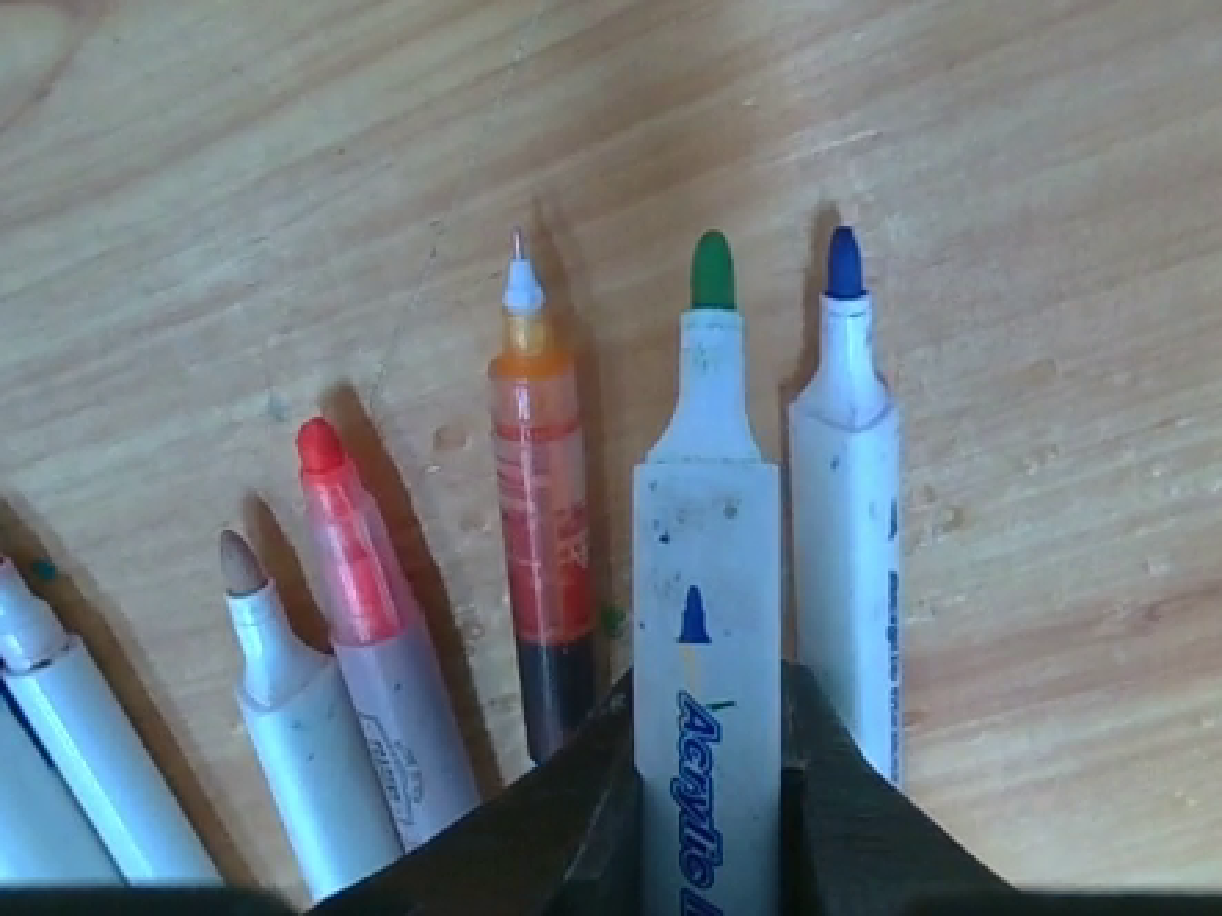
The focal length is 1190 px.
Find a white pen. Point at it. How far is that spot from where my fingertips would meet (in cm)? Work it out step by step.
Where the fingertips would meet: at (724, 695), depth: about 14.9 cm
White pen: at (299, 718), depth: about 14.1 cm
Ahead = object depth - fingertip depth = 14.1 - 14.9 = -0.8 cm
Right of the fingertips: about -5.0 cm
Down from the fingertips: about 0.2 cm
Total distance = sqrt(ahead^2 + right^2 + down^2) = sqrt((-0.8)^2 + (-5.0)^2 + 0.2^2) = 5.1 cm
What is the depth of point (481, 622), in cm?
14.8
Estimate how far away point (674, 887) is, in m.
0.102
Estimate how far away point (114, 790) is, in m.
0.144
